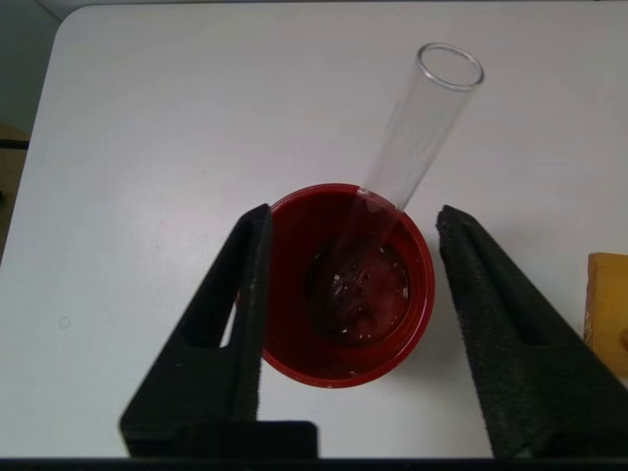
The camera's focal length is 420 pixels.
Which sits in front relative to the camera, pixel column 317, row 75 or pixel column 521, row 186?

pixel column 521, row 186

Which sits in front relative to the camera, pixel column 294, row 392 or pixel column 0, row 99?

pixel column 294, row 392

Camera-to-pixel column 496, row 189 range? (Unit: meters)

approx. 0.253 m

